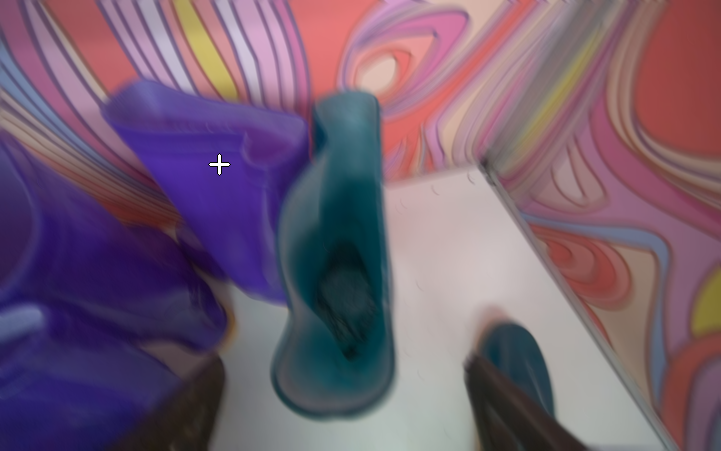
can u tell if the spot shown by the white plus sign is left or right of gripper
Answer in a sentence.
The answer is left.
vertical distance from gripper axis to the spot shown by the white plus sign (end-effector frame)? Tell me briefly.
Roughly 4.5 centimeters up.
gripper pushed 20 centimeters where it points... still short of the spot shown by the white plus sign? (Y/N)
N
